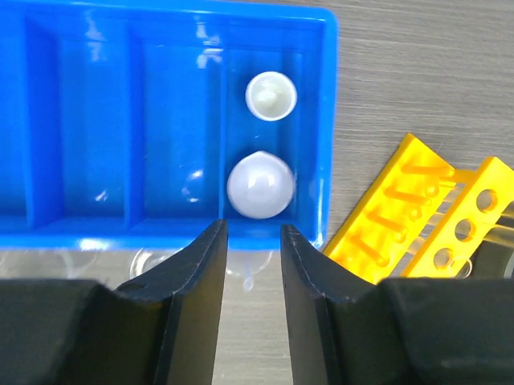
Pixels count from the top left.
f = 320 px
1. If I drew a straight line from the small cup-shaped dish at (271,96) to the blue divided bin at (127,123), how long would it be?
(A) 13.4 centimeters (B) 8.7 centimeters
(A) 13.4 centimeters
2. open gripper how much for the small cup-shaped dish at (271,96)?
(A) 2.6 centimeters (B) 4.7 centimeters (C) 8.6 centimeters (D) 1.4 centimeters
(B) 4.7 centimeters
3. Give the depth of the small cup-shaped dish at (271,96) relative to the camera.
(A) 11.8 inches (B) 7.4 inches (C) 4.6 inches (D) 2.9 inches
(A) 11.8 inches
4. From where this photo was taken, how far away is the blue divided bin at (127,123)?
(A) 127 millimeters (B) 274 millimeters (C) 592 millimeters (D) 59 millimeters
(B) 274 millimeters
